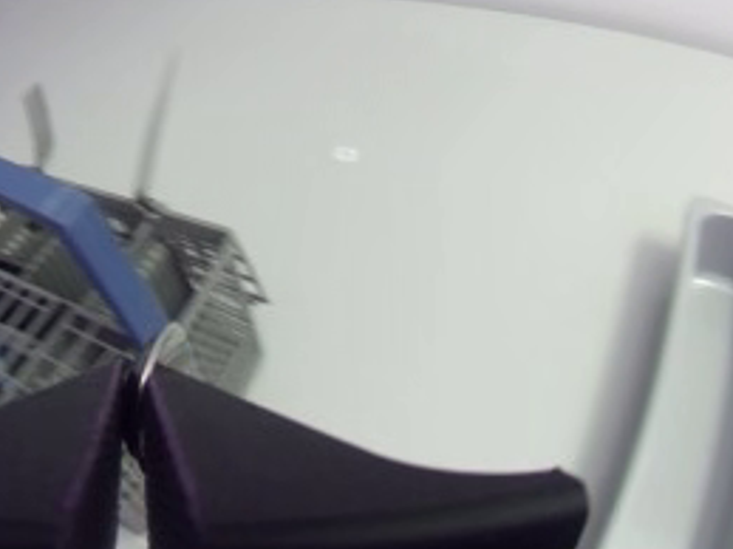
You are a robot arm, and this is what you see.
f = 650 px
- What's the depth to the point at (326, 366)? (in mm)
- 410 mm
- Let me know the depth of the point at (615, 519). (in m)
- 0.29 m
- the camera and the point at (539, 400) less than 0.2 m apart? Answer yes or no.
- no
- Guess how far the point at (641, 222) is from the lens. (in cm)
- 46 cm
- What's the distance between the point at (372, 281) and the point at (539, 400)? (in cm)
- 14 cm
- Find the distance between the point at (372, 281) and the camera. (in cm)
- 45 cm
